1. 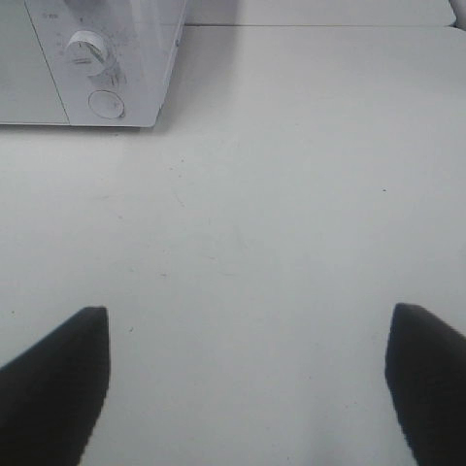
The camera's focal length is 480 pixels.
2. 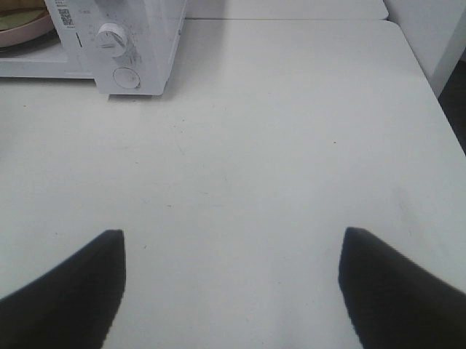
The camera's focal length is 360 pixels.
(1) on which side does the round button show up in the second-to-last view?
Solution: left
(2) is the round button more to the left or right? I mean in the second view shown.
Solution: left
